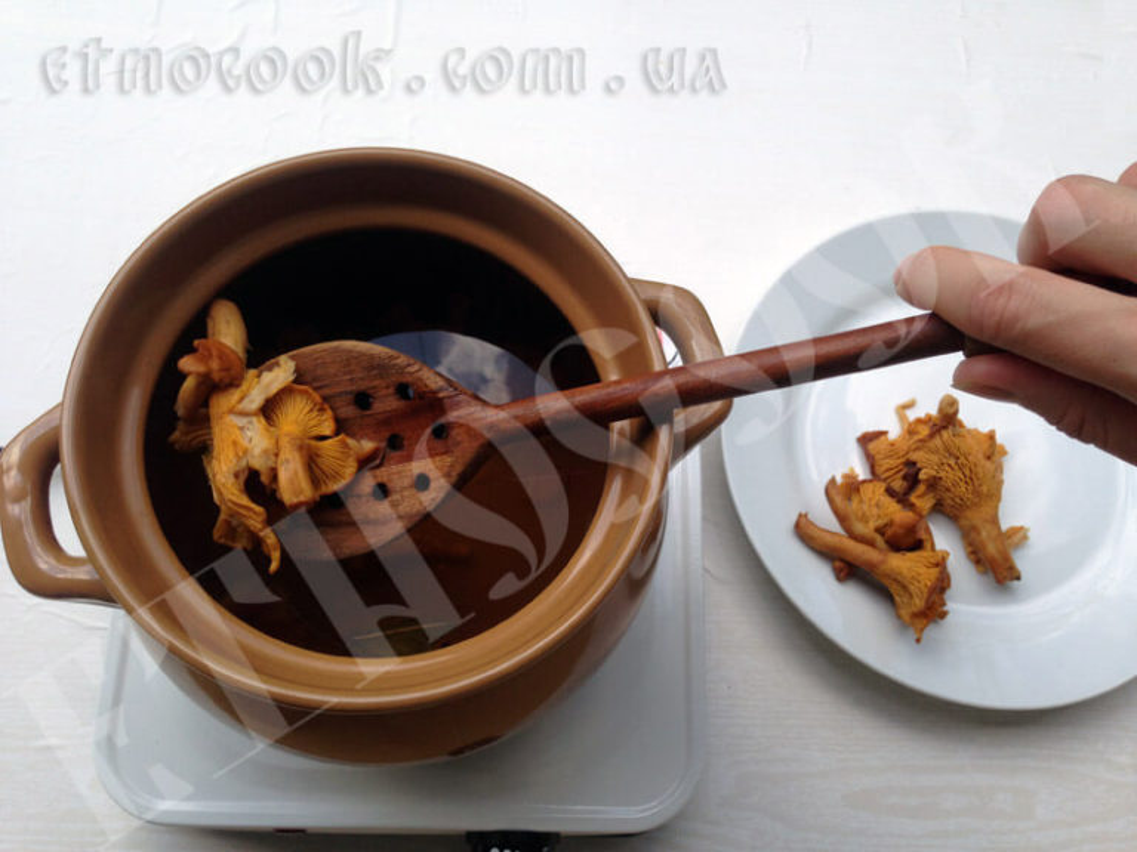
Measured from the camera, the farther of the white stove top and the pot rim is the white stove top.
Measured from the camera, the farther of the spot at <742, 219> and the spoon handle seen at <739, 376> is the spot at <742, 219>.
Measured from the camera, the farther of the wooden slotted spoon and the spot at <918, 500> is the spot at <918, 500>.
